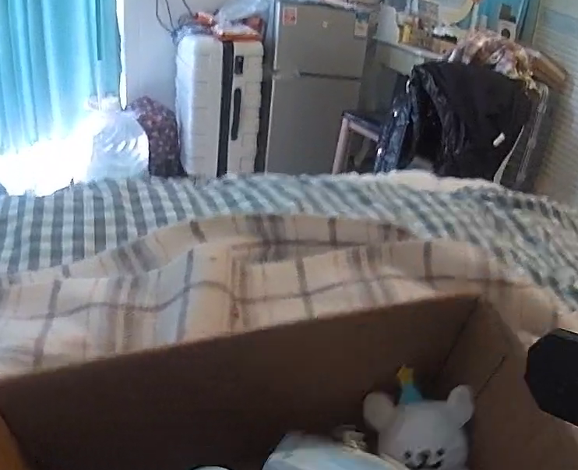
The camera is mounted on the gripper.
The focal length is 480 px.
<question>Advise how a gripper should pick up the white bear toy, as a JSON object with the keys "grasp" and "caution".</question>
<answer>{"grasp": "reach down from above and close gently around the sides of the head", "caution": "avoid pulling on the ears or bumping the walls around it"}</answer>
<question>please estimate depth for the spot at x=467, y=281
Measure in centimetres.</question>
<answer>About 35.3 cm.</answer>
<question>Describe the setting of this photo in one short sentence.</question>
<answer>It is a bedroom, with checked and plaid bedding spread across a bed.</answer>
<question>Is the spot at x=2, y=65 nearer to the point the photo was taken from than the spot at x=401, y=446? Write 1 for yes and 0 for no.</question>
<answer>0</answer>
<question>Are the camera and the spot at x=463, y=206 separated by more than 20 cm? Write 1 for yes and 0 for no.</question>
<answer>1</answer>
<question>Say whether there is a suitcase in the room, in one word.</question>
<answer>Yes</answer>
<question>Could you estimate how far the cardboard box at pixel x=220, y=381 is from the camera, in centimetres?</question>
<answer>17.8 cm or so.</answer>
